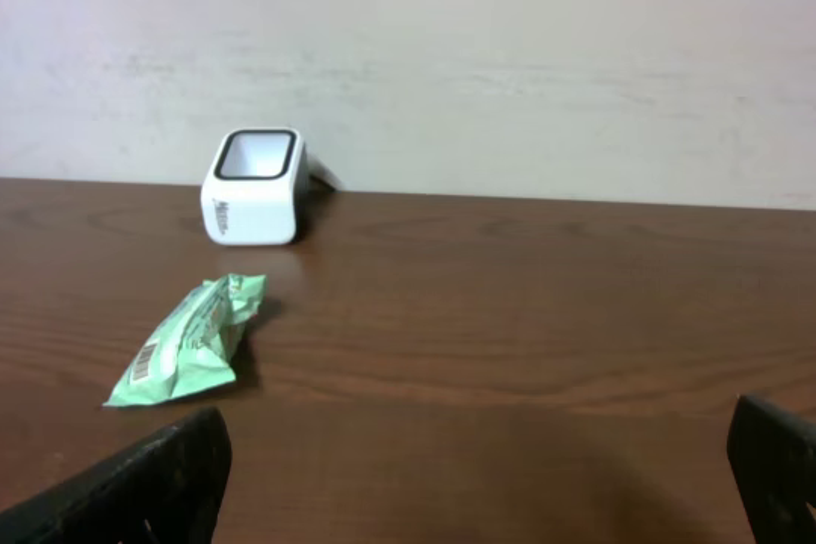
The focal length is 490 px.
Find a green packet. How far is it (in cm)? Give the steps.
Location: (180, 363)
Endpoints: (157, 402), (255, 277)
Apparent size = √((255 − 157)² + (402 − 277)²) = 159 px
Real size ≈ 10.2 cm
Depth = focal length × real size ÷ apparent size = 490 × 10.2 ÷ 159 = 31.4 cm
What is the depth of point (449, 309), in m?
0.403
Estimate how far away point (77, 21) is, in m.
0.521
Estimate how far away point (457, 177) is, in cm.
58.7
